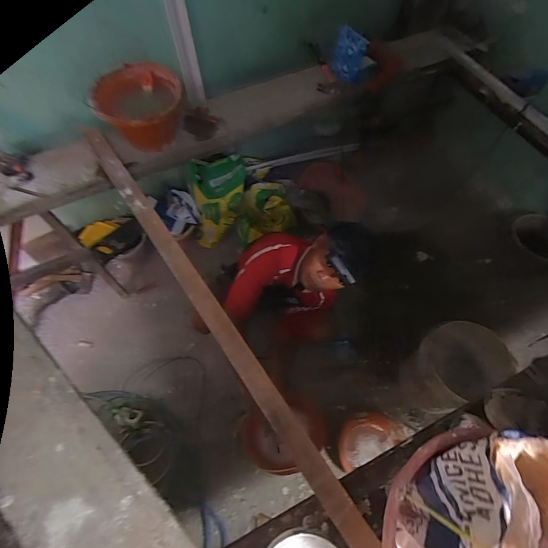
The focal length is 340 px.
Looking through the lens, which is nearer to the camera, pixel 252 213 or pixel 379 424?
pixel 379 424

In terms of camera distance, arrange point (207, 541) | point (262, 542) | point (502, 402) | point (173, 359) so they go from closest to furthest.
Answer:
point (262, 542) → point (502, 402) → point (207, 541) → point (173, 359)

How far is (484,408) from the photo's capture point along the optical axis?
2.376 ft

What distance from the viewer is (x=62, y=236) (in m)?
1.453

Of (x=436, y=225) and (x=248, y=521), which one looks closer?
(x=248, y=521)

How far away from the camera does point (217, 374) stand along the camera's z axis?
153.7cm

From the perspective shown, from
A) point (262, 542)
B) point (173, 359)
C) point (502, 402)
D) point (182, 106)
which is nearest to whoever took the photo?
point (262, 542)

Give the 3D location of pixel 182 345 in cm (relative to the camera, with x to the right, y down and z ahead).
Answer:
(-43.1, 33.4, 158.4)

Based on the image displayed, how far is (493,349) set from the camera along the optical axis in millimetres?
1212

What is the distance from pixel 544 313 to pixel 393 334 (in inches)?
31.50

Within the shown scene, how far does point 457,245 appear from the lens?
6.058ft

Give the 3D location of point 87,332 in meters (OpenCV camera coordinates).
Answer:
(-0.901, 0.283, 1.631)

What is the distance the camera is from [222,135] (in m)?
1.204

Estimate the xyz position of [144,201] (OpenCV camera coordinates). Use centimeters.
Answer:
(-37.8, -21.1, 98.4)

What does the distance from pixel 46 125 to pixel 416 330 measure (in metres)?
1.796

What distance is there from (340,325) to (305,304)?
353mm

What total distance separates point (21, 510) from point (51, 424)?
0.151 m

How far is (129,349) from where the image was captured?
160.4cm

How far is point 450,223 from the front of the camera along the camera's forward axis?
74.29 inches

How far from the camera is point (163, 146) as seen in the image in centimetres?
107.6

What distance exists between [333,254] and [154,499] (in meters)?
0.677

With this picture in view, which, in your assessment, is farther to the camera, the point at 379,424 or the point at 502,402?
the point at 379,424

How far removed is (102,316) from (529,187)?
7.221 ft
